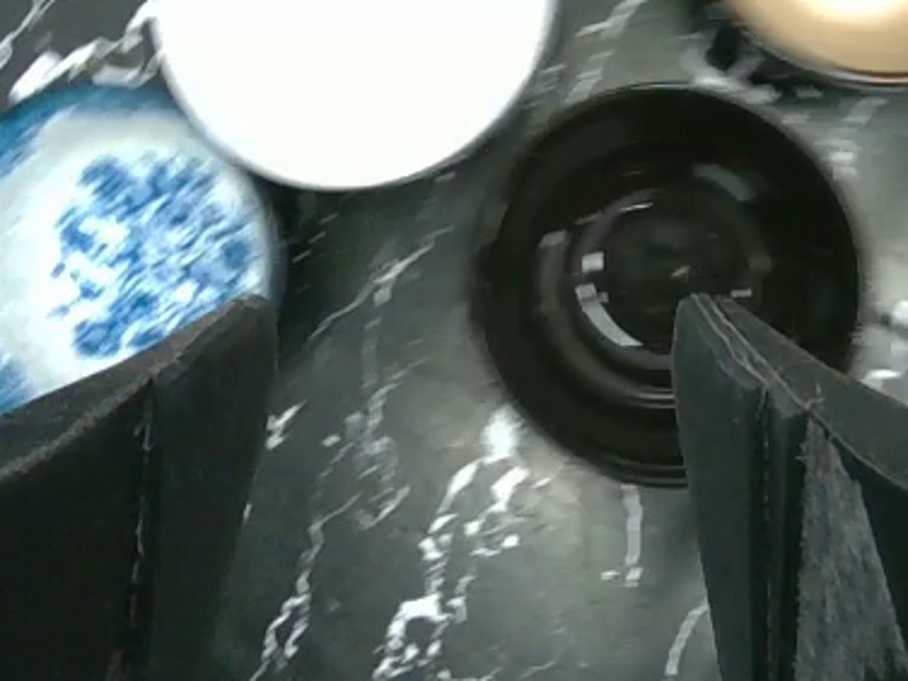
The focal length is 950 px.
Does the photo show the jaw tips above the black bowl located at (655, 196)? no
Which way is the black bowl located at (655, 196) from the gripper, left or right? right
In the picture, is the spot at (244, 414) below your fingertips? yes
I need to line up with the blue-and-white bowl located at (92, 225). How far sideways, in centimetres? 14.3 centimetres to the left
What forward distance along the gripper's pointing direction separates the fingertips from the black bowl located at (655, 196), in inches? 4.5 inches
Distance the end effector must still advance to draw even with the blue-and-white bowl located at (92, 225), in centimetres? 12.8 centimetres
